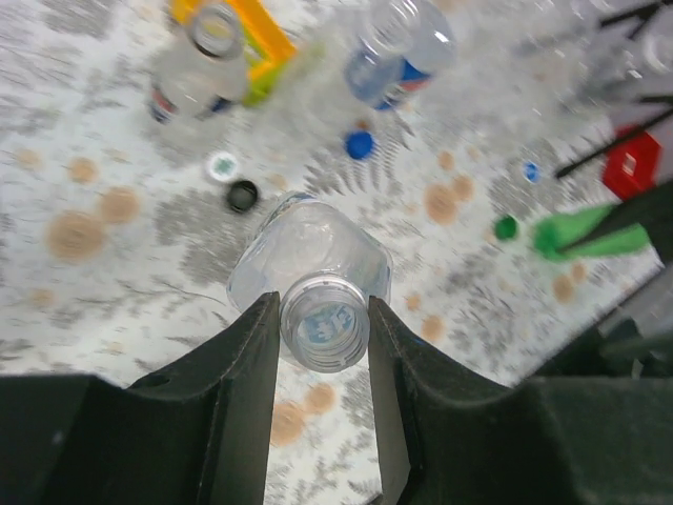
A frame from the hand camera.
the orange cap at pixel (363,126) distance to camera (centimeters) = can't see any orange cap
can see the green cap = yes
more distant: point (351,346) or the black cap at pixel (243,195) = black cap at pixel (243,195)
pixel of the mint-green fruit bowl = no mint-green fruit bowl visible
